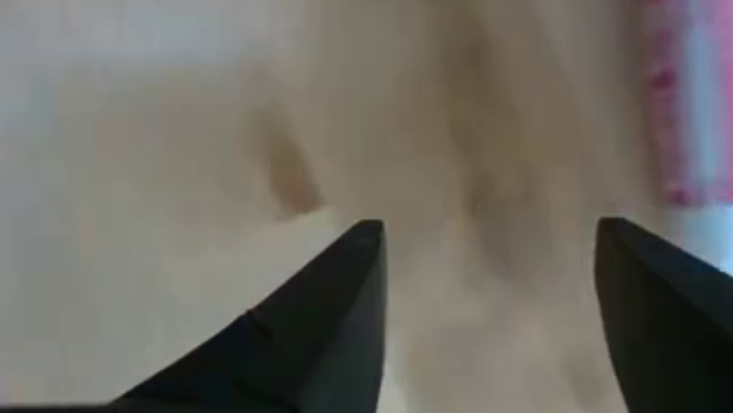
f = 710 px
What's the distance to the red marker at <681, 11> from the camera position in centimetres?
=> 13.0 centimeters
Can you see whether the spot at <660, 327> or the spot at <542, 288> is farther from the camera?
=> the spot at <542, 288>
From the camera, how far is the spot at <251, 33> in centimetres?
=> 13.5 centimeters
